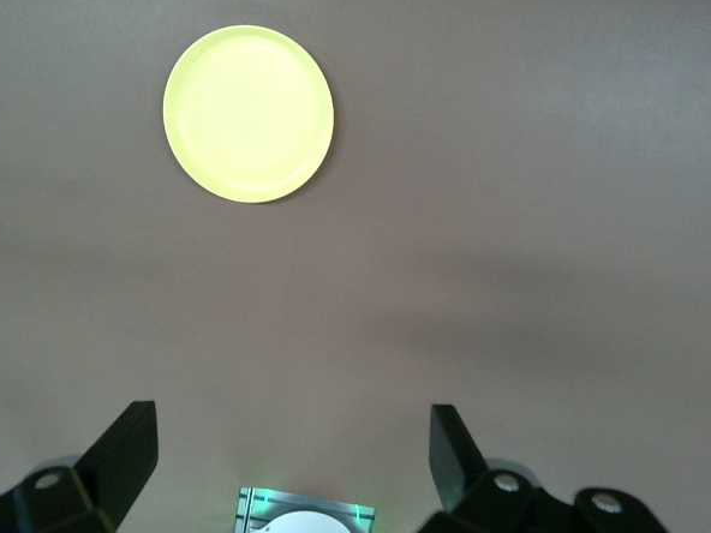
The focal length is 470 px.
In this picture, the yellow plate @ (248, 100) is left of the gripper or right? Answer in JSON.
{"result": "left"}
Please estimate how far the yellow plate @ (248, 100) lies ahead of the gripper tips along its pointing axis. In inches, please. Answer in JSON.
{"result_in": 14.5}
